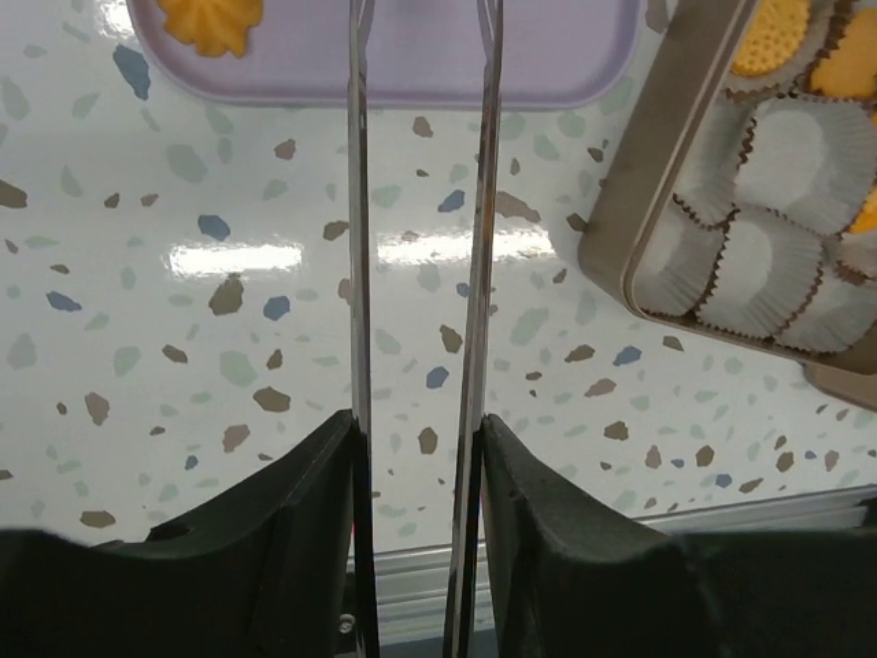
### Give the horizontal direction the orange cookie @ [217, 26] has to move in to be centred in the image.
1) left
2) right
2)

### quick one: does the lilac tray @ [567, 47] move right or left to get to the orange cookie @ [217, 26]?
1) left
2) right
1)

